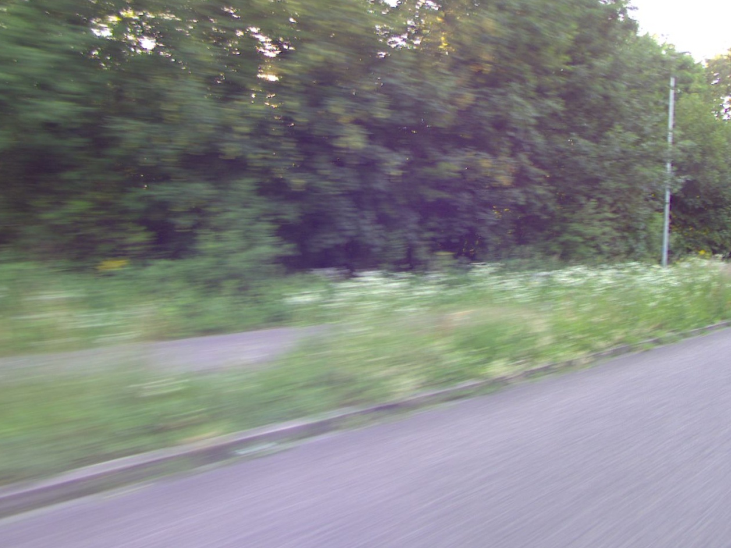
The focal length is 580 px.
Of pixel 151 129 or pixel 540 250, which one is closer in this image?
pixel 151 129

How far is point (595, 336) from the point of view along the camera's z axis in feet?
27.8

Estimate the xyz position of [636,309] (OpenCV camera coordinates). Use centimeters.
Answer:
(479, 60, 1032)

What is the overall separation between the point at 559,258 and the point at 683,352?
9192 mm

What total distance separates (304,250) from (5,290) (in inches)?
303

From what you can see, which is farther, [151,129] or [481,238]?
[481,238]

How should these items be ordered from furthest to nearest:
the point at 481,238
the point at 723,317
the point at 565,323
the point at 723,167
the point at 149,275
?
the point at 723,167 → the point at 481,238 → the point at 723,317 → the point at 149,275 → the point at 565,323

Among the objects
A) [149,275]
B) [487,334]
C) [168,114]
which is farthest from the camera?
[168,114]

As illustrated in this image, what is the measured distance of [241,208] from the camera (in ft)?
36.8

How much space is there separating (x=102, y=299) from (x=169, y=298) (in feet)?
4.72

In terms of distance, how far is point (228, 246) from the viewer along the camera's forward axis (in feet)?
34.0

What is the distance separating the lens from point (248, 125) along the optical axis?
11.4 m

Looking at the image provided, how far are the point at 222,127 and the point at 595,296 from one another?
730cm

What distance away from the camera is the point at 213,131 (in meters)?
11.1

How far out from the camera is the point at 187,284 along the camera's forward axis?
1037 cm

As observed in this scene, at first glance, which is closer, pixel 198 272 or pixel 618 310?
pixel 618 310

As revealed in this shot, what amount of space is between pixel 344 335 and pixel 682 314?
7.16m

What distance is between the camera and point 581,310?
904cm

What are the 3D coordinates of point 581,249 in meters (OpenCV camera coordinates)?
(6.74, -0.74, 18.11)

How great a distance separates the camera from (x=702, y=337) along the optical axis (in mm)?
9787

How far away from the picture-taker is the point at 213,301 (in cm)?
991

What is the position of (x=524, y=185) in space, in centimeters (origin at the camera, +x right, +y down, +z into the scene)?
(460, -247, 1670)

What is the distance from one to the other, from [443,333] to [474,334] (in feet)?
1.33
